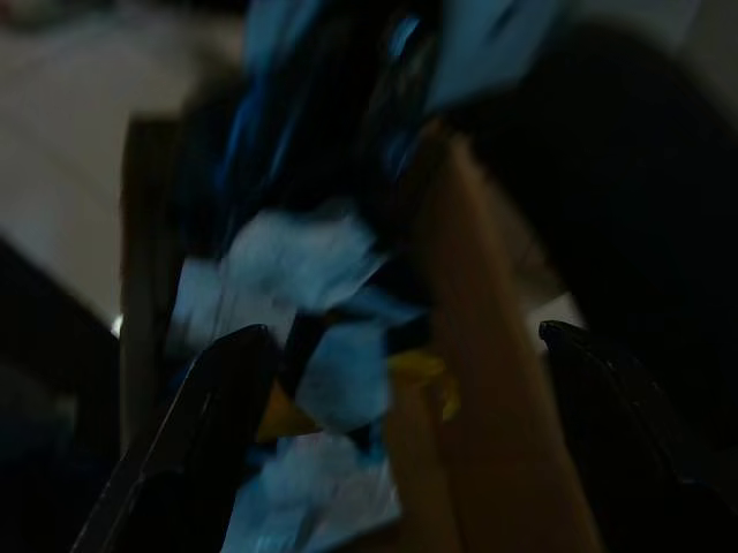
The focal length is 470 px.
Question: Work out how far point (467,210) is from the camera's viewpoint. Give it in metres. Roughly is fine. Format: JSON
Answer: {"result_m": 0.44}

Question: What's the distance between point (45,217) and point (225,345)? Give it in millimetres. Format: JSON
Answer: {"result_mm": 952}

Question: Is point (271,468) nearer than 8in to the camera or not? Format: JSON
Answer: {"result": false}

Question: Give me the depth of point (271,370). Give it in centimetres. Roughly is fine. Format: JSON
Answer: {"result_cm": 11}

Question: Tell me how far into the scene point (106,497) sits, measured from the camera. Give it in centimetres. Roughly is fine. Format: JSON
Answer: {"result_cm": 6}

